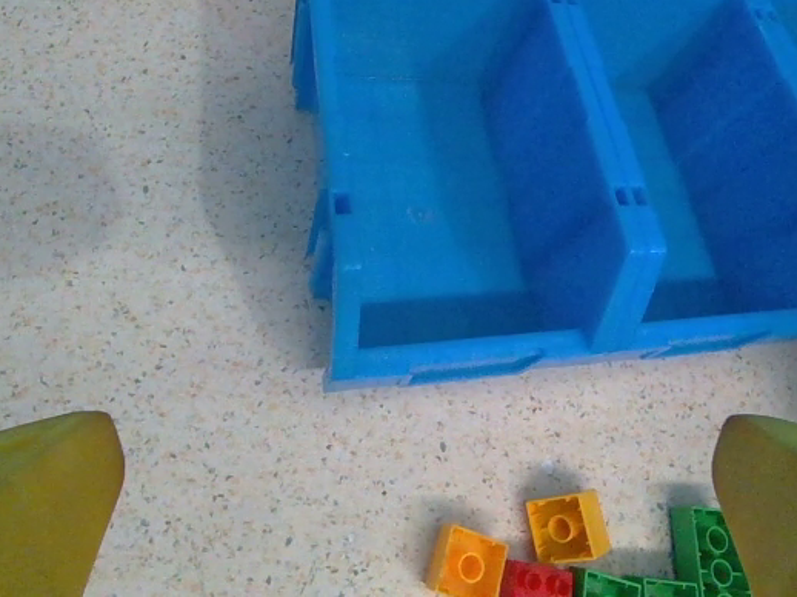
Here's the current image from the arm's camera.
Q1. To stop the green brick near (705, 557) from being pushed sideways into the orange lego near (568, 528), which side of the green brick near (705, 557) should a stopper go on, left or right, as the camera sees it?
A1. Left.

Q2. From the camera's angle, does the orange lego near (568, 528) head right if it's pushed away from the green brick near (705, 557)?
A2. No.

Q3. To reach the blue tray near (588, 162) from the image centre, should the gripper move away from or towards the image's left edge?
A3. Away from.

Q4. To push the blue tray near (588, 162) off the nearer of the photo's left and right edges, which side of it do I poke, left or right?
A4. Left.

